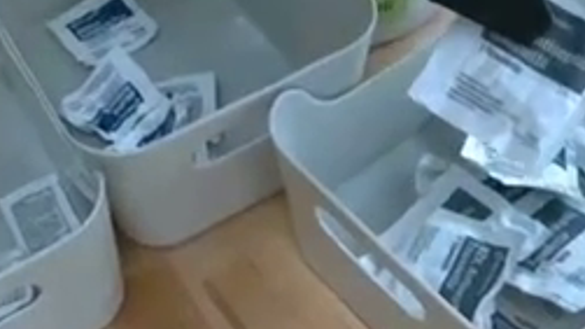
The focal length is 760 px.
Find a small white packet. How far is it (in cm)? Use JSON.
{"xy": [103, 26], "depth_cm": 43.1}
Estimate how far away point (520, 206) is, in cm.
30.3
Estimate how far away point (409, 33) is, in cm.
39.9
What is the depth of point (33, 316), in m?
0.293
